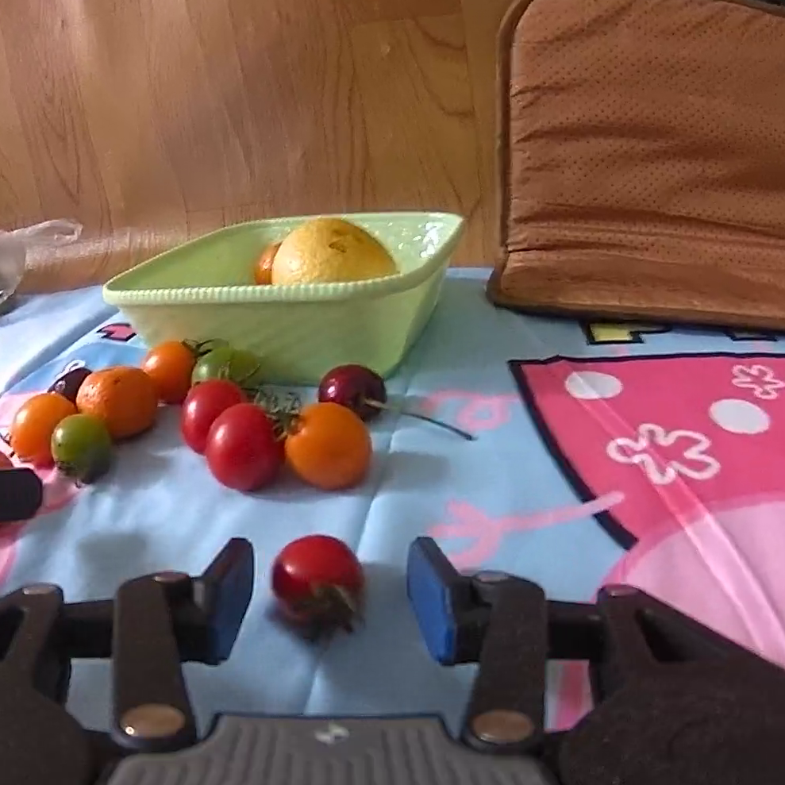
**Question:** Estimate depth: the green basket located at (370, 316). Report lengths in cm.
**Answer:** 24.3 centimeters

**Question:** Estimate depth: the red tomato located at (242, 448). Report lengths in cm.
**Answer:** 20.1 centimeters

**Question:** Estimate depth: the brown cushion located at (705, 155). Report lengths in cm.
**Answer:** 34.6 centimeters

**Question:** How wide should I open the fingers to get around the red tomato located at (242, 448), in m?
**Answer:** 0.026 meters

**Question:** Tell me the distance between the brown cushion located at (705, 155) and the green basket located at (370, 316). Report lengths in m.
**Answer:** 0.322 meters

